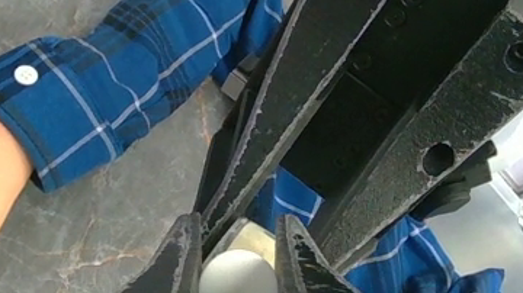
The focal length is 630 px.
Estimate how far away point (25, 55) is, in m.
0.361
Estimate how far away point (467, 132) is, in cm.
16.0
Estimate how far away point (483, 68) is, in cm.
15.5
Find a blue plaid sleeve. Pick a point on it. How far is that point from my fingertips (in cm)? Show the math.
Where the fingertips would meet: pixel (241, 228), depth ≈ 14.9 cm
Blue plaid sleeve: pixel (79, 93), depth ≈ 36.8 cm
Forward = object depth - fingertip depth = 36.8 - 14.9 = 21.9 cm
Right of the fingertips ≈ -9.8 cm
Down from the fingertips ≈ -5.1 cm
Straight-line distance = √(forward² + right² + down²) = √(21.9² + (-9.8)² + (-5.1)²) = 24.5 cm
